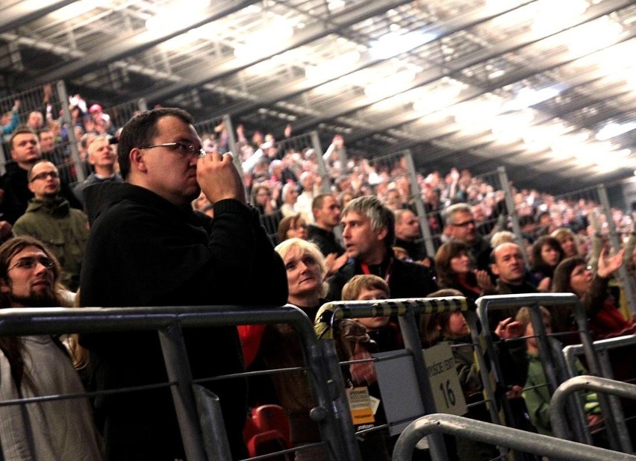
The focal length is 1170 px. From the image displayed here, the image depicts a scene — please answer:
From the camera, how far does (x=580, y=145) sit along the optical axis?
36625mm

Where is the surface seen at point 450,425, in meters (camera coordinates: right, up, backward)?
(0.34, -0.51, -3.04)

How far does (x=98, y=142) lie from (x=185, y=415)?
6535 mm

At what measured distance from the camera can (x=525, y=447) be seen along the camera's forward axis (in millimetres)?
2879

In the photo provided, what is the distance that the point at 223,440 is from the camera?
9.61 feet

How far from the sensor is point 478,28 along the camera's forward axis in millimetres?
22266

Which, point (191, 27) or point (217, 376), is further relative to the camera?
point (191, 27)

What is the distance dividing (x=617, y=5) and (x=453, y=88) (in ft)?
20.7

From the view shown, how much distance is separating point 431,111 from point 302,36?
8.54 metres

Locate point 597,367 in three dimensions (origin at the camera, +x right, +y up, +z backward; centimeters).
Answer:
(143, -70, -599)

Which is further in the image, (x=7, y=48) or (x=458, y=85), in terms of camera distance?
(x=458, y=85)

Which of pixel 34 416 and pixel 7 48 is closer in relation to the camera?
pixel 34 416

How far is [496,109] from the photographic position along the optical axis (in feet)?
96.6

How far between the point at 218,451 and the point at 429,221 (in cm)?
1198

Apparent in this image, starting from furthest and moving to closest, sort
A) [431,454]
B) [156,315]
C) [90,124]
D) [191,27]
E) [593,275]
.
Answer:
[191,27], [90,124], [593,275], [431,454], [156,315]

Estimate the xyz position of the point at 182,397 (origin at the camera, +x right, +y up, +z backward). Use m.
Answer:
(-0.34, -0.42, -2.91)

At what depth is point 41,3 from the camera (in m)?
16.1

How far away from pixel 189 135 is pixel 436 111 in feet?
82.9

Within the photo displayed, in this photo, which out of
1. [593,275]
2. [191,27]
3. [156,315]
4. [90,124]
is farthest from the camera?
[191,27]

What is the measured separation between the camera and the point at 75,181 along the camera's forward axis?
11.3 meters

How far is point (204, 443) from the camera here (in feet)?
9.59

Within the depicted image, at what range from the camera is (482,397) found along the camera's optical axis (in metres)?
4.80

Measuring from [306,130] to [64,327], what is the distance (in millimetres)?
24449
